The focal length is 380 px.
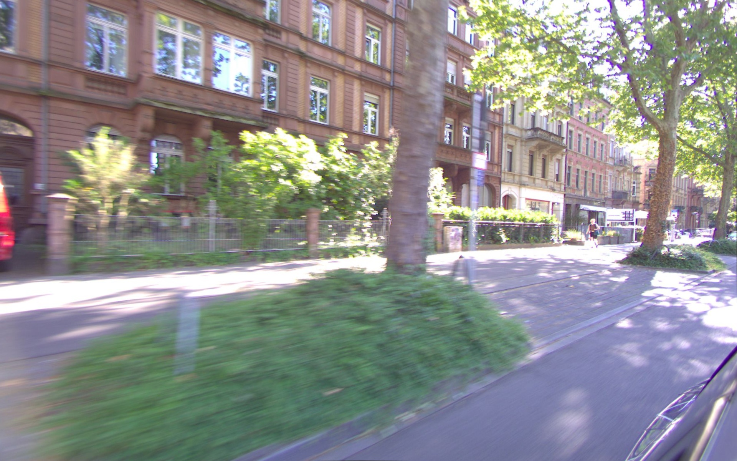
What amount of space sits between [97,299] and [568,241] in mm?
26539

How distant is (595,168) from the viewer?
42.2m

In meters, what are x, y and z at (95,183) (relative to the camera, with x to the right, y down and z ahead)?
(-7.00, -1.07, 9.95)

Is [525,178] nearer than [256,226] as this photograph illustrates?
No

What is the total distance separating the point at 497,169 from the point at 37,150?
87.8ft

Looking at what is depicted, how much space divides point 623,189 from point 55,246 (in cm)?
5328

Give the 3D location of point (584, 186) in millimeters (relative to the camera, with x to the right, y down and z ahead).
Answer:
(23304, -3967, 40271)

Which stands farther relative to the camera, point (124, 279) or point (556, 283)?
point (556, 283)

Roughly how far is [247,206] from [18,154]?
331 inches

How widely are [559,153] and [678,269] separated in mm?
25275

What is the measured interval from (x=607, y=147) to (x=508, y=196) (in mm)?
21794

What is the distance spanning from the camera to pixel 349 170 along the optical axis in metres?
12.9

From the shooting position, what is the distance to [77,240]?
9695 millimetres

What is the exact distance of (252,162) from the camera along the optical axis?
11.4 metres

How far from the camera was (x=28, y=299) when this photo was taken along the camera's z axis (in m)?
5.62

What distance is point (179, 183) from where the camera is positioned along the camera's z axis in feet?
39.7

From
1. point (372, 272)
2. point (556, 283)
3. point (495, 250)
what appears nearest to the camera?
point (372, 272)

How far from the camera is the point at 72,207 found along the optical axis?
8297mm

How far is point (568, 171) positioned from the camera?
123 feet

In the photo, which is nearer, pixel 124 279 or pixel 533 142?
pixel 124 279

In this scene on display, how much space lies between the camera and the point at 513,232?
19487 millimetres

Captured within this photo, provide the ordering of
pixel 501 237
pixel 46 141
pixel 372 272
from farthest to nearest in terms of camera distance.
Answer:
pixel 501 237 > pixel 46 141 > pixel 372 272

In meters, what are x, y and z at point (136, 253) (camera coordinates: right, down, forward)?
(-5.15, 0.59, 8.61)
